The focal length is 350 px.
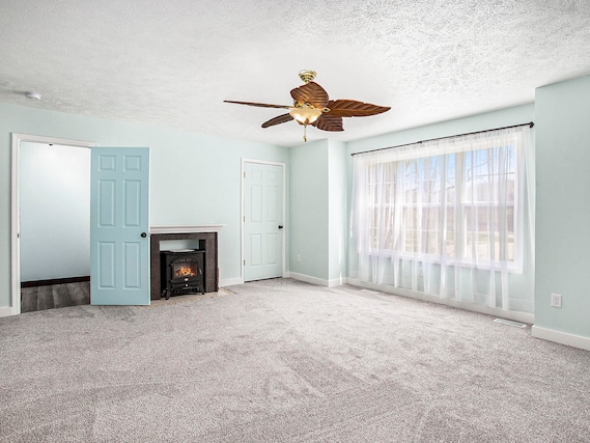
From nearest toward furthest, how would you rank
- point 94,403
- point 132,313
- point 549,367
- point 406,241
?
point 94,403
point 549,367
point 132,313
point 406,241

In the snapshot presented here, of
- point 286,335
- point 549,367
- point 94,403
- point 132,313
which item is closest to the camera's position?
point 94,403

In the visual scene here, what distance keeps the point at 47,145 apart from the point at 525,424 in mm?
7398

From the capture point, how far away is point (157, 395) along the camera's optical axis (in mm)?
2333

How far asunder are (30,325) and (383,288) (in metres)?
4.67

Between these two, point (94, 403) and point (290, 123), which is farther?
point (290, 123)

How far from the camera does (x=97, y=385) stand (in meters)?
2.47

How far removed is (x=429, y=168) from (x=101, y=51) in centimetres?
409

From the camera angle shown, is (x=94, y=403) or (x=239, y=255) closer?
(x=94, y=403)

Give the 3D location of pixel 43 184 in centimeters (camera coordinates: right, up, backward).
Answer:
(-443, 65, -605)

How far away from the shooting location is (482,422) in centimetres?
207

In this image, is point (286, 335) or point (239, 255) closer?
point (286, 335)

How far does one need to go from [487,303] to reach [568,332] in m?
1.01

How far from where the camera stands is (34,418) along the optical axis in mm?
2055

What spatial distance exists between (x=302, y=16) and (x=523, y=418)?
2.84 metres

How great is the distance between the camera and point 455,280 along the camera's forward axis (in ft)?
15.2

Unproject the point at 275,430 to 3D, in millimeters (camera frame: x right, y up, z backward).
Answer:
(-112, -1182, -1973)

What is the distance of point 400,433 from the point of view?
197 cm

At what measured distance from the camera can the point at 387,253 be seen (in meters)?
5.49

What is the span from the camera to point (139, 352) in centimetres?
306

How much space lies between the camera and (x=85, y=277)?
20.9 feet

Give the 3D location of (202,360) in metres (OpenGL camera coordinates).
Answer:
(-0.77, -1.16, -2.90)

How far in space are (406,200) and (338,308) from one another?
6.31 ft
